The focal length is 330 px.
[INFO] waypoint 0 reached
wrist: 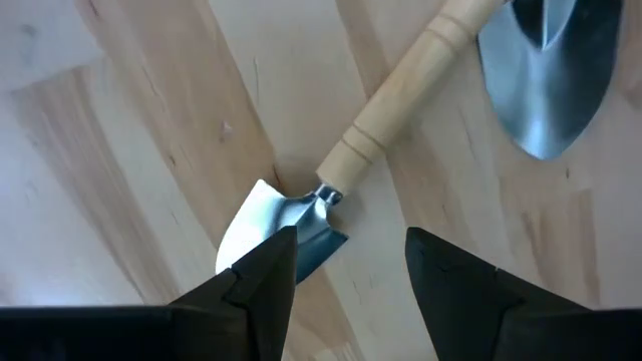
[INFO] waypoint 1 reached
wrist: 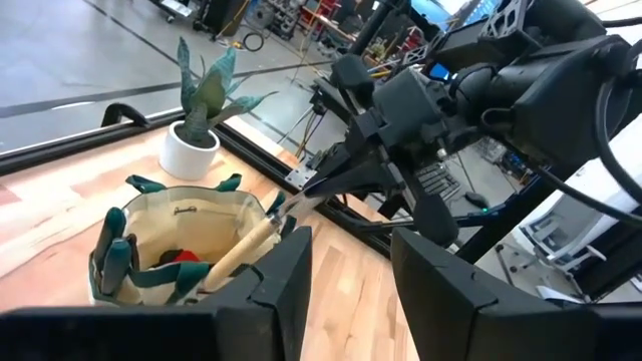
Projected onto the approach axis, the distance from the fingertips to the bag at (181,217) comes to 27.1 centimeters.
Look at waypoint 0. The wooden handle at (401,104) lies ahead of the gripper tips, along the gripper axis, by 2.7 centimeters.
